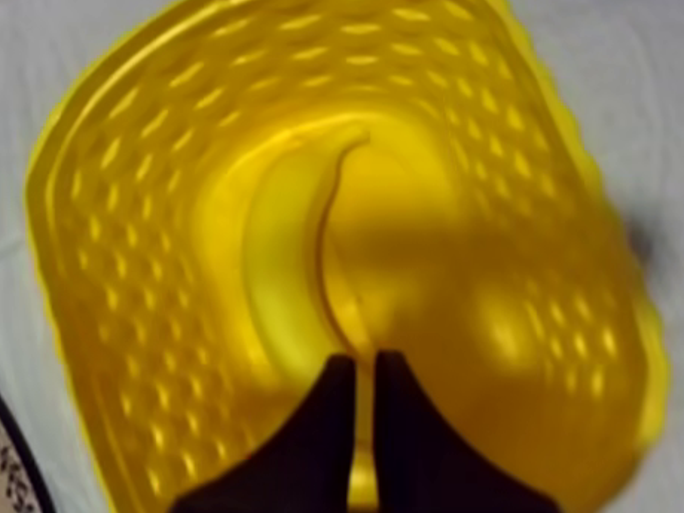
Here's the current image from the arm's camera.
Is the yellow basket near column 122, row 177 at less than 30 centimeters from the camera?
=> Yep
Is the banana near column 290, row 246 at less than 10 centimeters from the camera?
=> Nope
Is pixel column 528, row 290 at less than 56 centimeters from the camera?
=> Yep
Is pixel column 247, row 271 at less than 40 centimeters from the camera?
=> Yep
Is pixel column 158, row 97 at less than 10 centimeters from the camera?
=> Nope
